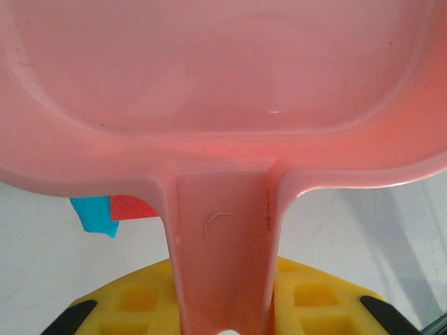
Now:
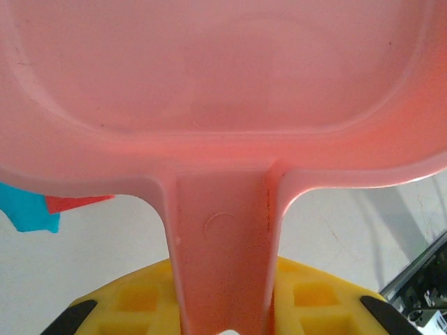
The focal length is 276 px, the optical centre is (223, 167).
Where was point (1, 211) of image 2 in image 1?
[75, 211]
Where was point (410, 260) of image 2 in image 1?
[423, 326]
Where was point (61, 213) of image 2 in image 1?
[120, 221]
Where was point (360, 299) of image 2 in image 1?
on the gripper
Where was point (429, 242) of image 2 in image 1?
[443, 310]
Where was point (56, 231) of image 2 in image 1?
[113, 236]
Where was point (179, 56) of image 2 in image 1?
moved
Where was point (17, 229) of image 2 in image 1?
[84, 229]
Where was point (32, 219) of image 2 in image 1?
[97, 222]
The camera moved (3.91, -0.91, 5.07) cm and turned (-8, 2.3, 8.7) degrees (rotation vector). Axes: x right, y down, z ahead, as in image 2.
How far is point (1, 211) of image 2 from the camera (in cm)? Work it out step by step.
Match in image 1: (75, 211)
Lens distortion: small
With the camera's turn undone = (75, 211) rotated by (8, -2.3, -8.7) degrees = (69, 195)
Disparity in x = 69 − 1 = 68 px
Pixels from centre = 69 − 223 = -154 px
Depth = (focal length × move right − pixels from centre × move ahead) / disparity = (276 × 3.91 − (-154) × 5.07) / 68 = (1079.16 − (-780.78)) / 68 = 1859.94 / 68 = 27.4 cm
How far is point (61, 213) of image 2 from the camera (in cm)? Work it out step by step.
Match in image 1: (120, 221)
Lens distortion: small
With the camera's turn undone = (120, 221) rotated by (8, -2.3, -8.7) degrees = (116, 198)
Disparity in x = 116 − 61 = 55 px
Pixels from centre = 116 − 223 = -107 px
Depth = (focal length × move right − pixels from centre × move ahead) / disparity = (276 × 3.91 − (-107) × 5.07) / 55 = (1079.16 − (-542.49)) / 55 = 1621.65 / 55 = 29.5 cm
